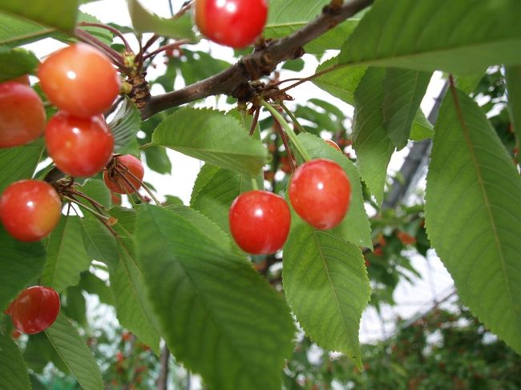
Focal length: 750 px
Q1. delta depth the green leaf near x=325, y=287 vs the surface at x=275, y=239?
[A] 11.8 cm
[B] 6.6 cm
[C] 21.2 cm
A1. [B]

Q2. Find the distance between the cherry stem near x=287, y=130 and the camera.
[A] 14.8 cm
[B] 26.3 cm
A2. [B]

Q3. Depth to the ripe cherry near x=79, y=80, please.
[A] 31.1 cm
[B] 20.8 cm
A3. [B]

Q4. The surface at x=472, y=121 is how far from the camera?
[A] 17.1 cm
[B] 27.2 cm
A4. [B]

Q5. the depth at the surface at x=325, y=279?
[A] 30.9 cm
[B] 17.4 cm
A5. [A]

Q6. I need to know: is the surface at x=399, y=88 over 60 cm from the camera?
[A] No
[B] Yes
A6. [A]

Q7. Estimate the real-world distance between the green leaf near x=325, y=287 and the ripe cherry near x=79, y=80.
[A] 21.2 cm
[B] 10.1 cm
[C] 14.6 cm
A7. [C]

